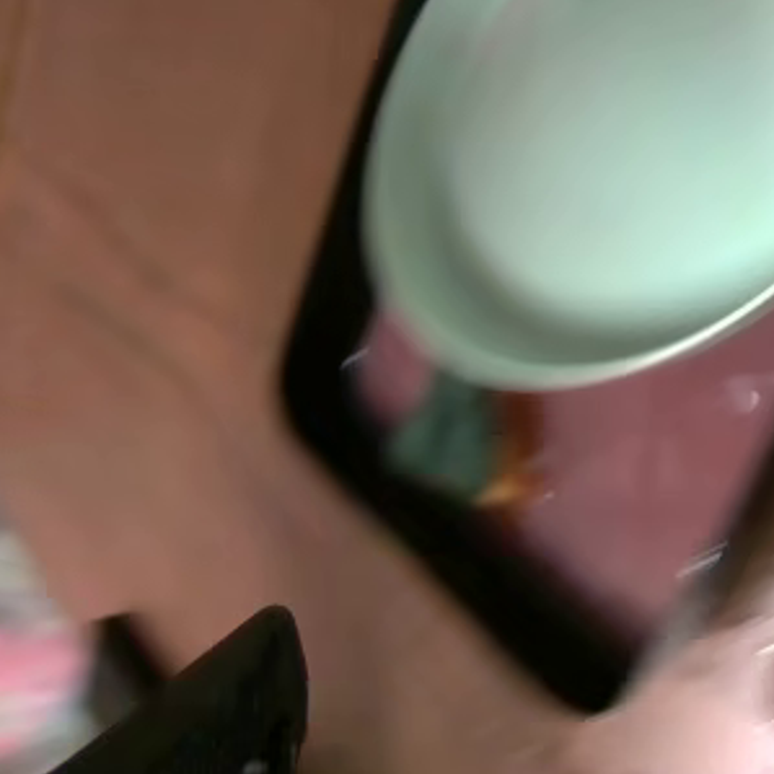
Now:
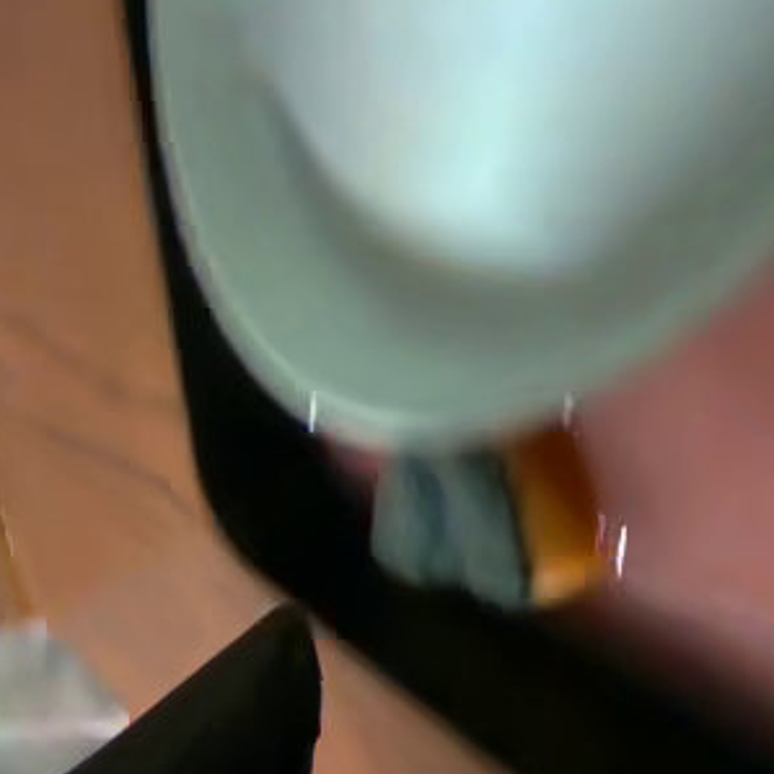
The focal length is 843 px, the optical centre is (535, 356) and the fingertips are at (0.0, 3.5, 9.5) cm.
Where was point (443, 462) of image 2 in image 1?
[463, 407]
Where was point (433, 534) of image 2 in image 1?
[434, 447]
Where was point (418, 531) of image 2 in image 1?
[425, 442]
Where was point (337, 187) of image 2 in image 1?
[465, 239]
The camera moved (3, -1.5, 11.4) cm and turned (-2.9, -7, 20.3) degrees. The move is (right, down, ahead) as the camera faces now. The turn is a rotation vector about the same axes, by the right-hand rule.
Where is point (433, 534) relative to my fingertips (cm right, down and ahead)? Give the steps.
Match in image 1: (434, 447)
Lens distortion: small
Without the rotation = (434, 447) rotated by (2.9, 7, -20.3) degrees = (566, 416)
Parallax in x = 566 − 433 = 133 px
Pixels from centre = 566 − 535 = 31 px
Depth = (focal length × move right − pixels from centre × move ahead) / parallax = (843 × 3 − 31 × 11.4) / 133 = (2529 − 353.4) / 133 = 2175.6 / 133 = 16.4 cm
Right of the camera = (x − centre x) × depth / focal length = (433 − 535) × 16.4 / 843 = -2.0 cm
Down from the camera = (y − centre y) × depth / focal length = (534 − 356) × 16.4 / 843 = 3.5 cm
Offset = (right, down, depth) − fingertips = (-2.0, 3.5, 16.4) − (0.0, 3.5, 9.5) = (-2.0, 0.0, 6.9) cm
Is that point where the fingertips would close? no
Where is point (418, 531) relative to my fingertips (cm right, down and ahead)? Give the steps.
Match in image 1: (425, 442)
Lens distortion: small
Without the rotation = (425, 442) rotated by (2.9, 7, -20.3) degrees = (556, 414)
Parallax in x = 556 − 418 = 138 px
Pixels from centre = 556 − 535 = 21 px
Depth = (focal length × move right − pixels from centre × move ahead) / parallax = (843 × 3 − 21 × 11.4) / 138 = (2529 − 239.4) / 138 = 2289.6 / 138 = 16.6 cm
Right of the camera = (x − centre x) × depth / focal length = (418 − 535) × 16.6 / 843 = -2.3 cm
Down from the camera = (y − centre y) × depth / focal length = (531 − 356) × 16.6 / 843 = 3.4 cm
Offset = (right, down, depth) − fingertips = (-2.3, 3.4, 16.6) − (0.0, 3.5, 9.5) = (-2.3, -0.1, 7.1) cm
Is that point where the fingertips would close? no
